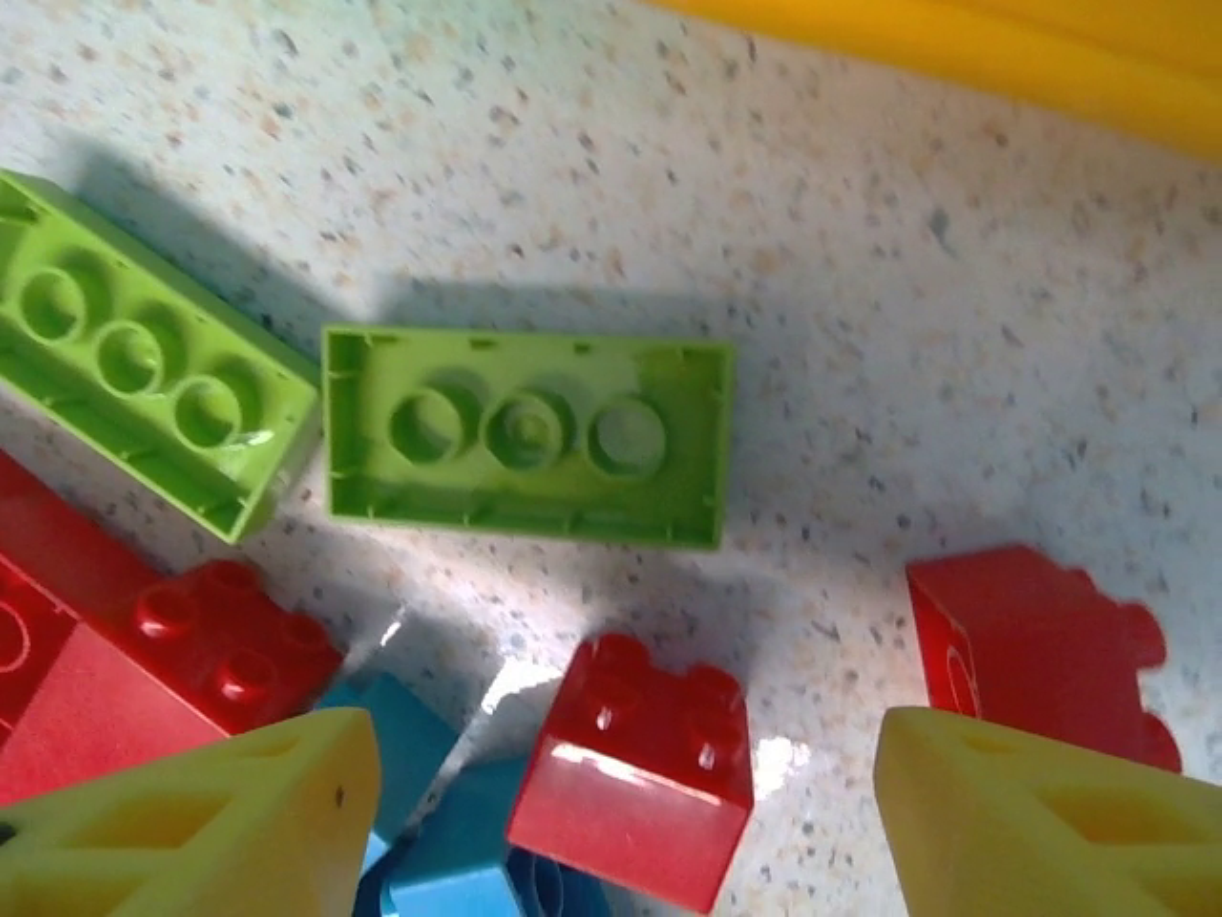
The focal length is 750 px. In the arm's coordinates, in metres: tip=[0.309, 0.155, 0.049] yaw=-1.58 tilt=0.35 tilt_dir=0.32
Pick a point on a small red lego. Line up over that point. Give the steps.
Small red lego: pixel (634, 788)
Where the gripper would land: (644, 657)
Offset right in the image ≈ 0.000 m
Offset up in the image ≈ -0.013 m
Image right, in the arm's axes = (cos(yaw), sin(yaw)) = (cos(-1.58), sin(-1.58)) = (-0.009, -1.000)
Image up, in the arm's axes = (-sin(yaw), cos(yaw)) = (1.000, -0.009)
Move = offset right * image right + offset up * image up = 0.000 * (-0.009, -1.000) + (-0.013) * (1.000, -0.009) = (-0.013, 0.000) m
Goal = tip + move = (0.309, 0.155) + (-0.013, 0.000) = (0.296, 0.155) m
Length of the move = sqrt((-0.013)^2 + 0.000^2) = 0.013 m
Lined up already (within 0.02 m)? 0.013 < 0.02, so yes
